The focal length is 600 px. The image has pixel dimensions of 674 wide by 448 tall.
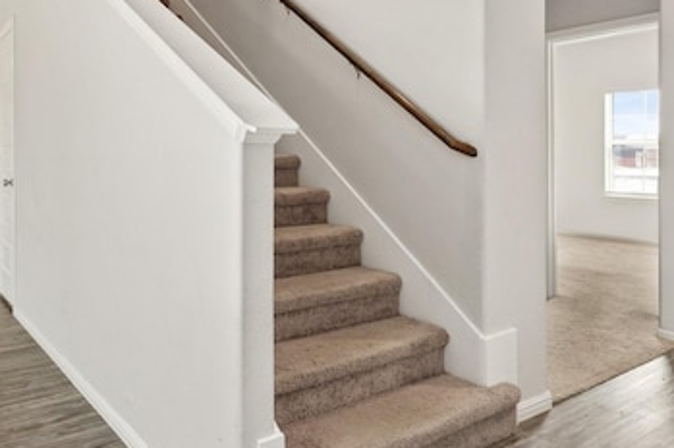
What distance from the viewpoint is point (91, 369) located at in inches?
112

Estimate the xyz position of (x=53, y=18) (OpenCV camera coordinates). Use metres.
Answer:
(-1.60, -1.15, 3.15)

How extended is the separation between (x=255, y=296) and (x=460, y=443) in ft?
3.94

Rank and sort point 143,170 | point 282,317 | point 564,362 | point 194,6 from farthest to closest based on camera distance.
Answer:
point 194,6
point 564,362
point 282,317
point 143,170

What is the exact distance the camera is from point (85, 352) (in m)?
2.89

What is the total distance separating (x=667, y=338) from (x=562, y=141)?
523 centimetres

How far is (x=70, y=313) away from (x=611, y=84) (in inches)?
293

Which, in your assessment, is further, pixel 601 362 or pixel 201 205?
pixel 601 362

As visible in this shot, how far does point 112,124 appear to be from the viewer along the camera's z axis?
244 cm

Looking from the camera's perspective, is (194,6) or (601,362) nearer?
(601,362)

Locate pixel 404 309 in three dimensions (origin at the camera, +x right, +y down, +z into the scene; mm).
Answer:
(310, 398, 3005)

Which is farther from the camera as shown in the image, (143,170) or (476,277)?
(476,277)

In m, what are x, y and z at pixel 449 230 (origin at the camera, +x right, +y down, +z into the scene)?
(0.49, 0.02, 2.77)

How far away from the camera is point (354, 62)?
2.93 metres

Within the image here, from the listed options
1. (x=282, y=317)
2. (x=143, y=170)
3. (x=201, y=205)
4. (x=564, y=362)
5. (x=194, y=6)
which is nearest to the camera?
(x=201, y=205)

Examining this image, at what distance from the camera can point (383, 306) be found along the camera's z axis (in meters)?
2.96

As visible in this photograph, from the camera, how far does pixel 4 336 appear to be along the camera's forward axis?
3.73 meters

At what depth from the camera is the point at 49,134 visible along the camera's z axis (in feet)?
10.6

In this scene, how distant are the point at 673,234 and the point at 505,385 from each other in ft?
6.45

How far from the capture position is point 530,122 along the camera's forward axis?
2.74 meters

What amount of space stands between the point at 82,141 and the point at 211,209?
1.34 m

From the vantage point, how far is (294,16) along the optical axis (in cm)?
353

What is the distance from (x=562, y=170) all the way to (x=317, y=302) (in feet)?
23.2
